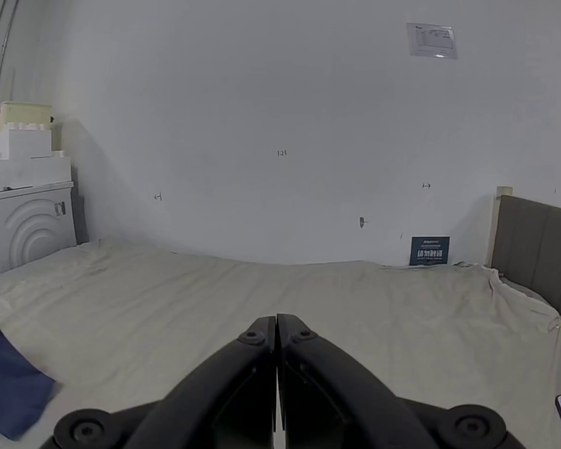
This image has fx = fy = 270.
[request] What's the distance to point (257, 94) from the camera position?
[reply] 106.5 centimetres
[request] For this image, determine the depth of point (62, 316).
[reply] 58.6 centimetres
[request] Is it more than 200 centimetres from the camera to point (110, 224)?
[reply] No
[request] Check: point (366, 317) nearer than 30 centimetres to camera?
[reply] No
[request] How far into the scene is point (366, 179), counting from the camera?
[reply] 105.5 centimetres
